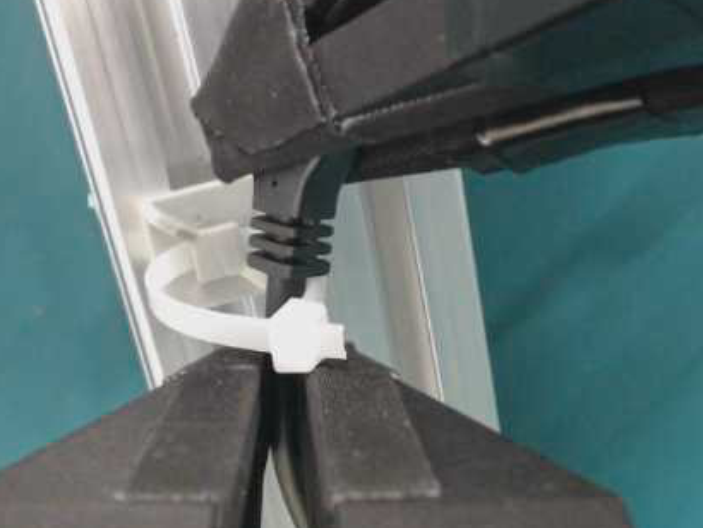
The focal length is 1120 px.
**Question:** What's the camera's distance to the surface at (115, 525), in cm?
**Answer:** 7.8 cm

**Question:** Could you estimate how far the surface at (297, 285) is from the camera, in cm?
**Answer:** 15.4 cm

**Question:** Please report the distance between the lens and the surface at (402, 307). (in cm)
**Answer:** 19.9 cm

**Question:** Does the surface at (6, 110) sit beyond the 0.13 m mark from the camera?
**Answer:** Yes

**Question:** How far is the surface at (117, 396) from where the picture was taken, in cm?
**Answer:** 21.2 cm

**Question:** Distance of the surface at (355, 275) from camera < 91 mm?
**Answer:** No

